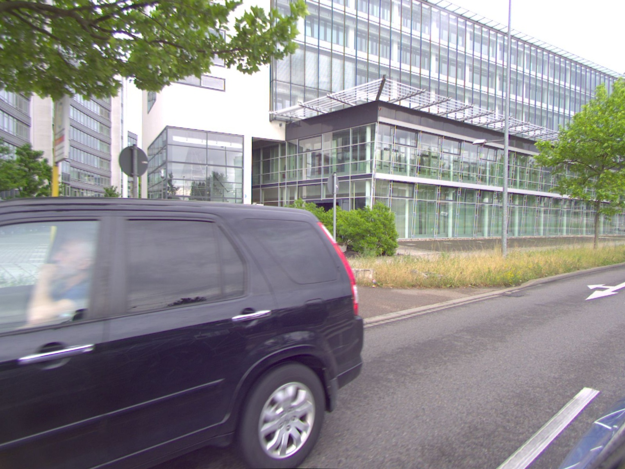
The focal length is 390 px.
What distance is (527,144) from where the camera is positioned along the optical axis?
36.3m

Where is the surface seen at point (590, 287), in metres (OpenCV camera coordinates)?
(7.55, 1.38, 10.93)

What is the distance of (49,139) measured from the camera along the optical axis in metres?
54.5

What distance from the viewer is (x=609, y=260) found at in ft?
58.5

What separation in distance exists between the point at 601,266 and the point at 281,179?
82.5ft

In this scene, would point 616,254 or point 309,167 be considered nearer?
point 616,254

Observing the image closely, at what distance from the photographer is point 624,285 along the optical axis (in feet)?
37.3

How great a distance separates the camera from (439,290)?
9.84 metres

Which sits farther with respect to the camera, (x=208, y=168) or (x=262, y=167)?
(x=262, y=167)

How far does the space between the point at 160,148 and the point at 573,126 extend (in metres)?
26.7

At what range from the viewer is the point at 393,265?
436 inches

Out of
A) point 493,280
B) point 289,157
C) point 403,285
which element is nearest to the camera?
point 403,285

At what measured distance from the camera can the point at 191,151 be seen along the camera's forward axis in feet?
96.1

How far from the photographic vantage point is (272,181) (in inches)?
1448

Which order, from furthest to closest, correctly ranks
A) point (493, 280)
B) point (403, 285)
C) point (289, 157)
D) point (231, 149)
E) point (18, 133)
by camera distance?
point (18, 133), point (289, 157), point (231, 149), point (493, 280), point (403, 285)

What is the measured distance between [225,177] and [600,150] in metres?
24.8

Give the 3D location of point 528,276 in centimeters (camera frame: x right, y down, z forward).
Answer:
(661, 122, 1222)

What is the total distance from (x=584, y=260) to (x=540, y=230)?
91.9ft

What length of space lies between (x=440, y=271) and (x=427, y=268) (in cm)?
38

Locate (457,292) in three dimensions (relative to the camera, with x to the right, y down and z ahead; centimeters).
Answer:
(354, 137, 969)

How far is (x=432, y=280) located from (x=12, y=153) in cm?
4645

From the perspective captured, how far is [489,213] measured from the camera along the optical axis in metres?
34.7

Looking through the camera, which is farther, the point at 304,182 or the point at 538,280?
the point at 304,182
